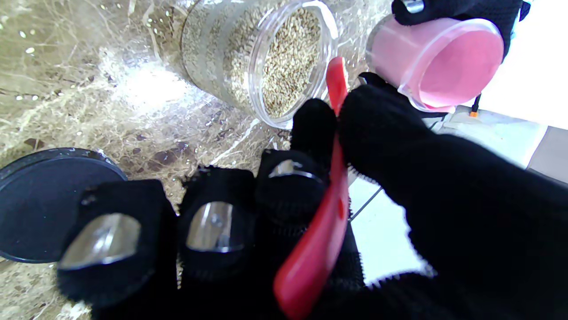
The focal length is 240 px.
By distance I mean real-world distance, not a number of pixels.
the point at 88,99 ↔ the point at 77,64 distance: 2.3 cm
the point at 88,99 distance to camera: 15.9 cm
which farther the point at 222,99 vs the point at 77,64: The point at 222,99
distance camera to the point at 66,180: 15.8 cm
